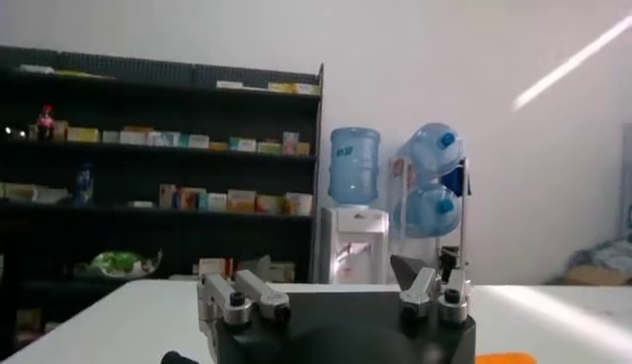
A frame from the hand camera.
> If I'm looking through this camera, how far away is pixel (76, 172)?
~1.78 metres
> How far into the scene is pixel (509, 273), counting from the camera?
~2.07 metres
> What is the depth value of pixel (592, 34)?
~2.14 metres
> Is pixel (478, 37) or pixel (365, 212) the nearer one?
pixel (365, 212)
